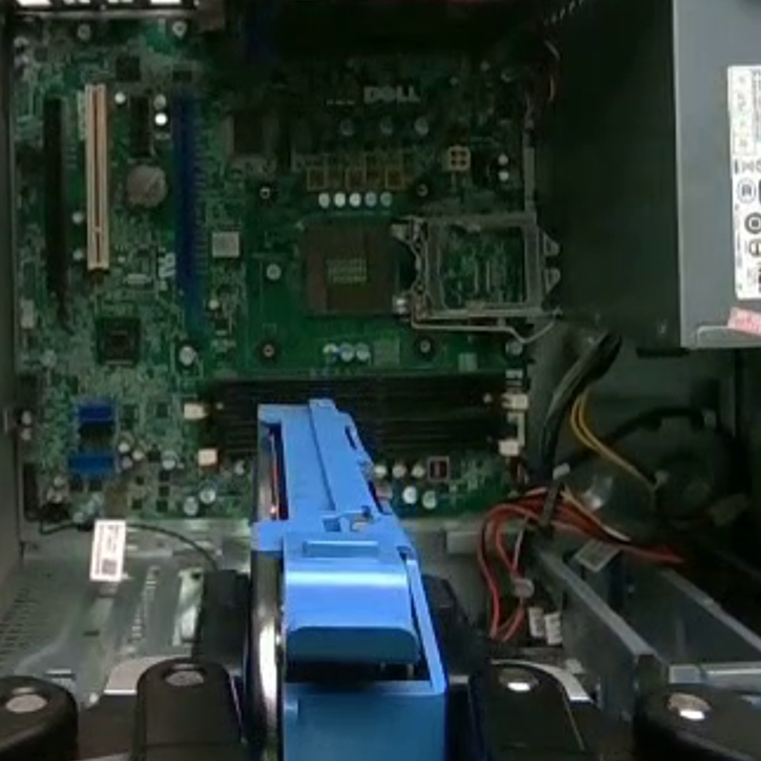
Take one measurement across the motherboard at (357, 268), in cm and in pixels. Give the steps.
Actual size ≈ 24.6 cm
Edges: (16, 271), (543, 267)
Size in pixels = sqrt((543 - 16)^2 + (271 - 267)^2) = 527 px
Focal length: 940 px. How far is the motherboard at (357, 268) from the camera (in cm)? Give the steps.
Depth = focal length * actual size / size in pixels = 940 * 24.6 / 527 = 43.9 cm
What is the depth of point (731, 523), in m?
0.449
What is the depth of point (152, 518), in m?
0.447
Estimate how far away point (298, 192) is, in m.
0.446
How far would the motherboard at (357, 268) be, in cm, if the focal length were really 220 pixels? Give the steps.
Depth = focal length * actual size / size in pixels = 220 * 24.6 / 527 = 10.3 cm
